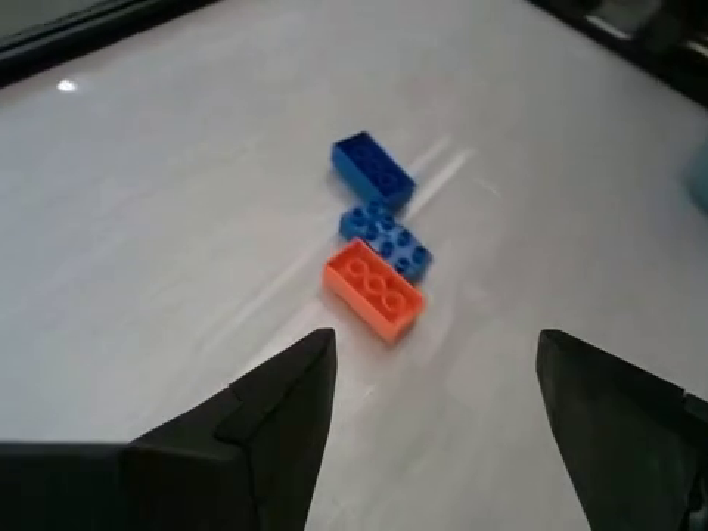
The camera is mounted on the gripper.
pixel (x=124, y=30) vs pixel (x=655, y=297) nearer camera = Pixel (x=655, y=297).
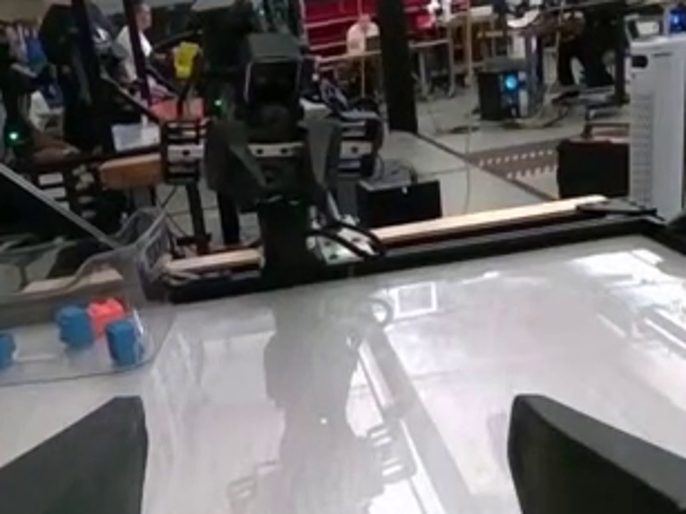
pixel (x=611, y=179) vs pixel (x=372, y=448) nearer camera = Pixel (x=372, y=448).
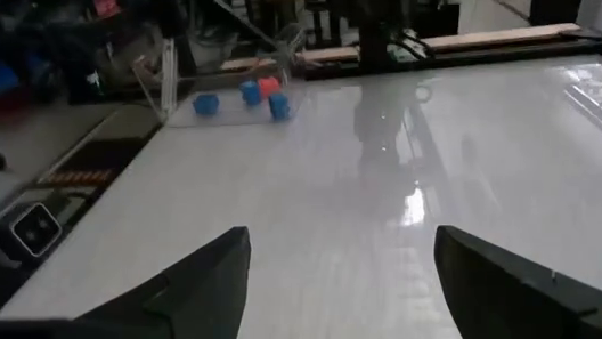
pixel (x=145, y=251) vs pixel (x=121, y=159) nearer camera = Pixel (x=145, y=251).
